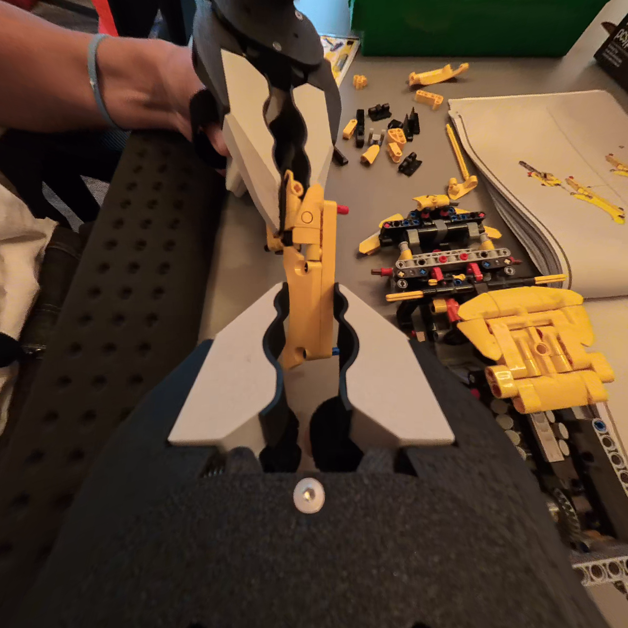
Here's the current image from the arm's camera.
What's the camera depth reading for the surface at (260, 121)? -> 14.5 centimeters.
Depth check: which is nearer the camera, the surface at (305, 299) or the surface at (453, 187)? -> The surface at (305, 299).
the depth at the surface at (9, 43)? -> 22.2 centimeters.
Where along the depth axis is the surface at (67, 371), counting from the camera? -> 17.1 centimeters.
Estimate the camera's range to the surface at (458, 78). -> 32.9 centimeters.
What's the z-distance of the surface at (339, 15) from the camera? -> 38.9 centimeters.
